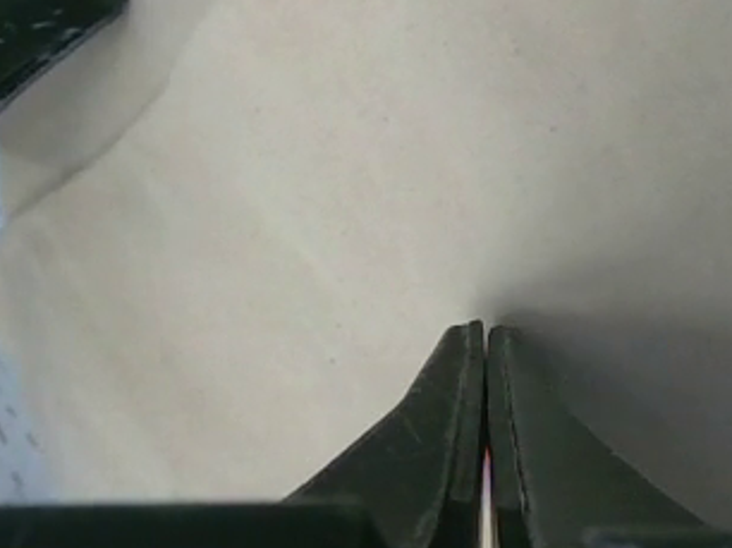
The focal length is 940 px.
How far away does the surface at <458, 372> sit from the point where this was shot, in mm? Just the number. 121
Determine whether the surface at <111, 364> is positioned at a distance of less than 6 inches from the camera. No
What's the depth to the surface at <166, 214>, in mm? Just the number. 223
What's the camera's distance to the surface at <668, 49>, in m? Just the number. 0.112
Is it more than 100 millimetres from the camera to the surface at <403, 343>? Yes
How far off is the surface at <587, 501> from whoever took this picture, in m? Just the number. 0.080
